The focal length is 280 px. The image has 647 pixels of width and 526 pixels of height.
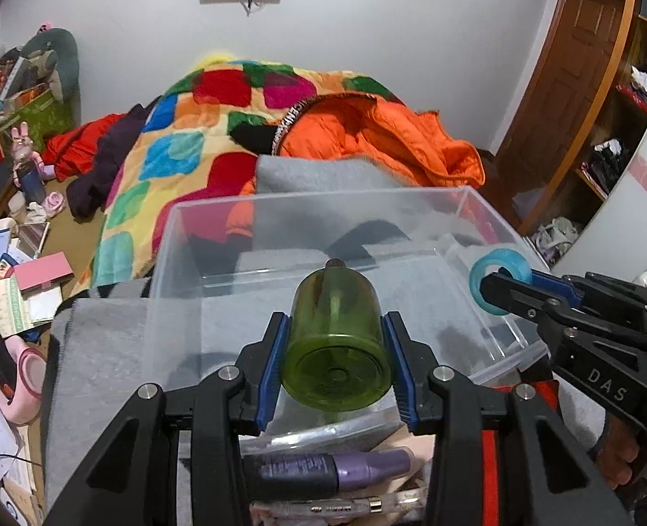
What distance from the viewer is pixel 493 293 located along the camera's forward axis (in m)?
0.138

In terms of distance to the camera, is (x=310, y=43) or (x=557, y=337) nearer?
(x=557, y=337)

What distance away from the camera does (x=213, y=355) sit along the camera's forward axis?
0.180m

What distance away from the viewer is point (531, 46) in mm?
1210

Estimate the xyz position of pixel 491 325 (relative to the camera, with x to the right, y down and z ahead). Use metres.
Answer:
(0.153, 0.059, 0.220)

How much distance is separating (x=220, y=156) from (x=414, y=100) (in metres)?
1.655

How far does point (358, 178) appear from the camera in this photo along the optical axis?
1.166 ft

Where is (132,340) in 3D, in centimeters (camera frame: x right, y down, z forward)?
(-14.2, 5.9, 16.9)

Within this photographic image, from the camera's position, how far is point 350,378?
0.096 metres

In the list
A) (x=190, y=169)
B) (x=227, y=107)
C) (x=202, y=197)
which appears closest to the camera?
(x=202, y=197)

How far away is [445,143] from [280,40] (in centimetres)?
123.1

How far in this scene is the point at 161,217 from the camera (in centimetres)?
36.7

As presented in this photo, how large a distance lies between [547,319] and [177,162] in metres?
0.562

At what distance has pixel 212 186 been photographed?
40.1 cm

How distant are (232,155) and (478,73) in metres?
1.964

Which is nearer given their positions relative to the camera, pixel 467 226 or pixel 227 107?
pixel 467 226

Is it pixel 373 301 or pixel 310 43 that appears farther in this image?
pixel 310 43

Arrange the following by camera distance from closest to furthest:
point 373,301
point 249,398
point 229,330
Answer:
point 249,398 → point 373,301 → point 229,330

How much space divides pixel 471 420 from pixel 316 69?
1.712 m

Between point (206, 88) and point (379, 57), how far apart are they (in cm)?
126.9

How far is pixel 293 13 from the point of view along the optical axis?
3.343 feet

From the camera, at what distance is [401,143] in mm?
389

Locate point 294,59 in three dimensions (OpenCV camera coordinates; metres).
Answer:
(-0.177, -1.118, 1.251)
